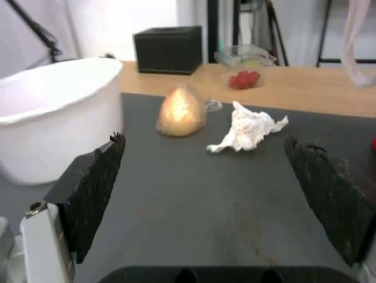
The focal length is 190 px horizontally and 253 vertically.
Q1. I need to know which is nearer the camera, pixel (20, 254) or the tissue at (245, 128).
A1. pixel (20, 254)

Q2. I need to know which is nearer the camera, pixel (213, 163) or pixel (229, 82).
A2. pixel (213, 163)

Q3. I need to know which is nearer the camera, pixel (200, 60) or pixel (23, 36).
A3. pixel (200, 60)

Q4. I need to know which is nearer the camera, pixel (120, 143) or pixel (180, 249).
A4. pixel (120, 143)

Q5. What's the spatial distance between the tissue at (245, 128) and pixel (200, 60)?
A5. 40.5 cm

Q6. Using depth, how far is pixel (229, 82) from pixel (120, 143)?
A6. 44.3 cm

